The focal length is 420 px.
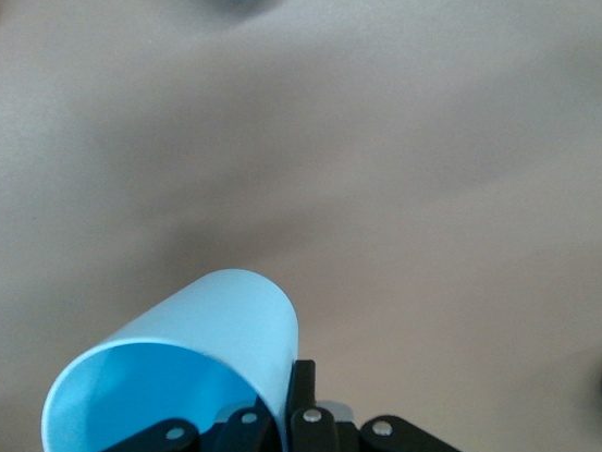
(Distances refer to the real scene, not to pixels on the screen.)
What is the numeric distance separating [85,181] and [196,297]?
0.214 m

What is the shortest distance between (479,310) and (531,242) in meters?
0.078

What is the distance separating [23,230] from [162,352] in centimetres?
22.1

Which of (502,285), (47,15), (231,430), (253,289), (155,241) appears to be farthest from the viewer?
(502,285)

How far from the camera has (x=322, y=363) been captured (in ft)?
1.322

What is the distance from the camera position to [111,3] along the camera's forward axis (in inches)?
10.86

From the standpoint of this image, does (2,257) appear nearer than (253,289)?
No

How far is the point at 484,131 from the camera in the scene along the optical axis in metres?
0.313

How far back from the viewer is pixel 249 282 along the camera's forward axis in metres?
0.189

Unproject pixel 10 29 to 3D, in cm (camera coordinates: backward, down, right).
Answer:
(-28.2, -12.8, -19.0)

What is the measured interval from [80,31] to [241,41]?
0.346 feet

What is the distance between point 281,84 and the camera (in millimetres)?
298

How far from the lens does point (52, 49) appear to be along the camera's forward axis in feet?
0.941

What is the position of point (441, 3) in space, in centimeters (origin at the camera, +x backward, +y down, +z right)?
(-27.7, -15.0, 9.4)

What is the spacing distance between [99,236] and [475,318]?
1.101ft

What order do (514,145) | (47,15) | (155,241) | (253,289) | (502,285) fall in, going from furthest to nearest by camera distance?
1. (502,285)
2. (155,241)
3. (514,145)
4. (47,15)
5. (253,289)

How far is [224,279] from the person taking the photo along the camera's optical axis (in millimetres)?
186

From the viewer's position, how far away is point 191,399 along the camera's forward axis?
198mm

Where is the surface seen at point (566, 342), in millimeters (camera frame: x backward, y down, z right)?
(-399, 114, 260)

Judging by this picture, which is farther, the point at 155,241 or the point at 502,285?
the point at 502,285

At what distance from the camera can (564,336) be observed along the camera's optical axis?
0.395 metres

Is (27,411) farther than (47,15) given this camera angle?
Yes

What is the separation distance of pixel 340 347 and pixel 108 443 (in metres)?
0.264
